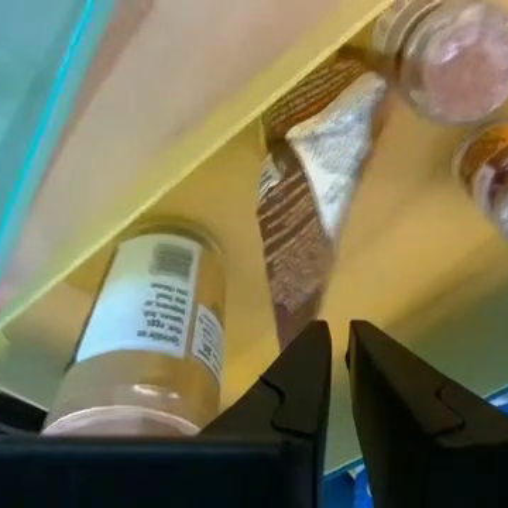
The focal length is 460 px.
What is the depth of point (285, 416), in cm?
6.2
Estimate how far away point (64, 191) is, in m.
0.216
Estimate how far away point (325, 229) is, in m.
0.134
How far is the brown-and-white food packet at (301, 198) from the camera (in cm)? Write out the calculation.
Physical size ~ 2.8 cm
Edge pixels: (260, 185), (345, 212)
Size in the image = sqrt((345 - 260)**2 + (212 - 185)**2) = 89 px
Depth = focal length * physical size / size in the image = 460 * 2.8 / 89 = 14.5 cm
